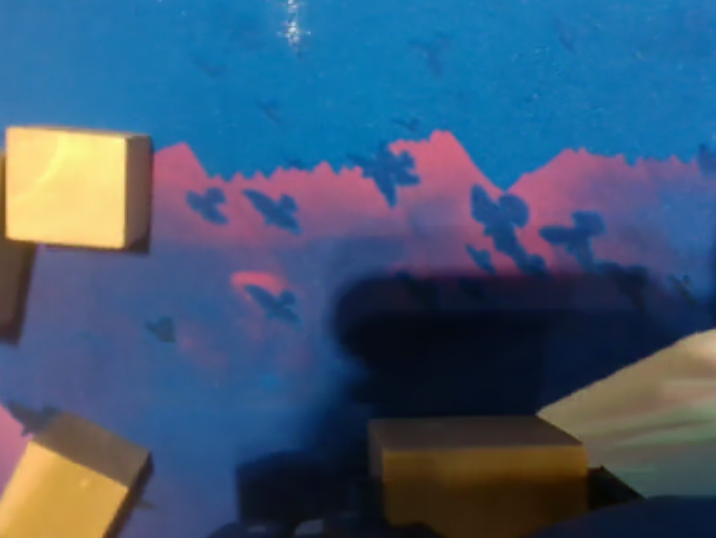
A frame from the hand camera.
Tell me the distance from the viewpoint to the point at (99, 103). Measure in centimeters. Roughly is fine. Digits only.
=> 24
Does the point at (558, 412) fall at a range of less than 13 cm from the camera? (yes/no)
=> no
does the point at (125, 306) exceed 10 cm in distance from the camera
(yes/no)
=> yes
what's the real distance the point at (676, 246) to the point at (263, 149)
Measure in centimeters. Roughly is fine. Digits only.
=> 13
What's the length of the vector from the point at (640, 159) to the point at (99, 103)? Measure in centimeters. Roughly is fine. Digits only.
=> 16
